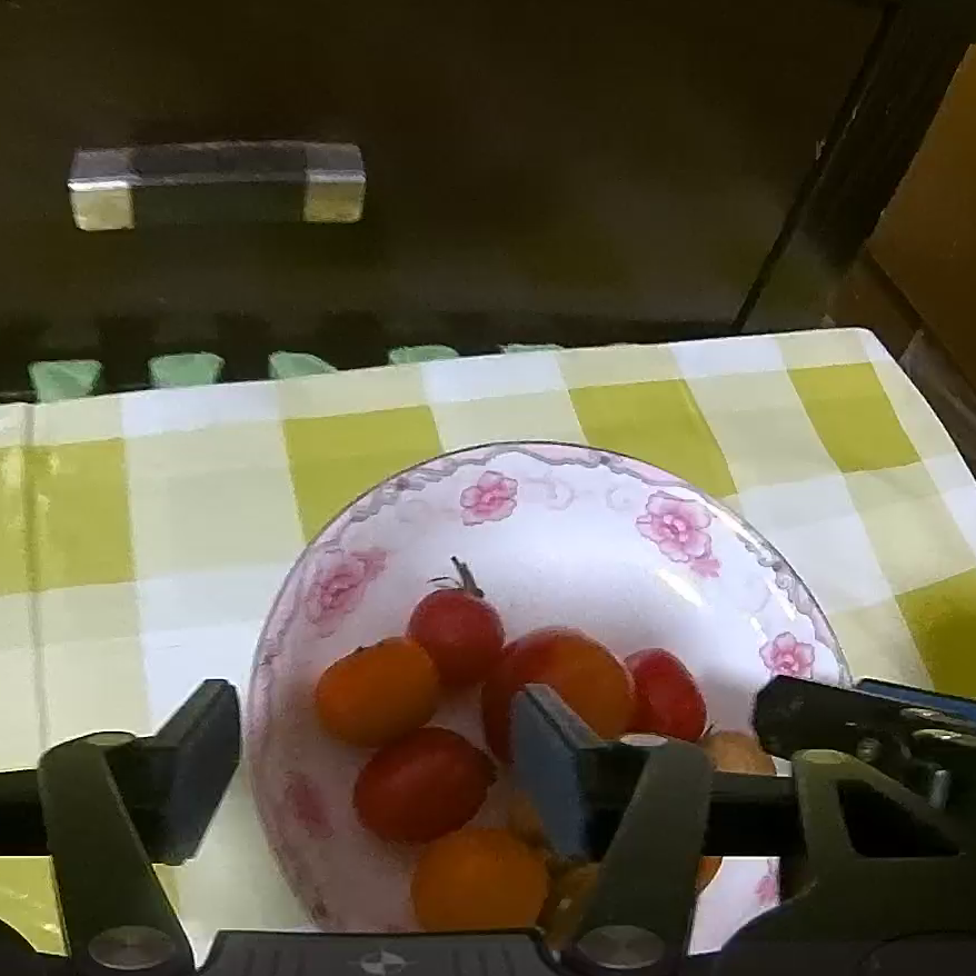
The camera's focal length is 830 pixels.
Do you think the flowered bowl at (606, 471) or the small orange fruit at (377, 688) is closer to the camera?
The small orange fruit
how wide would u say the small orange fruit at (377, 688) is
0.034 metres
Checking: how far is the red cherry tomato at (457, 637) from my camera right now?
0.228 metres
